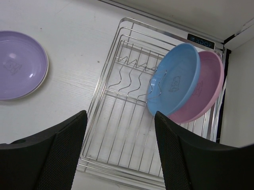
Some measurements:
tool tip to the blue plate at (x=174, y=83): 11.4 in
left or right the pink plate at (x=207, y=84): right
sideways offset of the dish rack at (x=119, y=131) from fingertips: left: 0.7 in
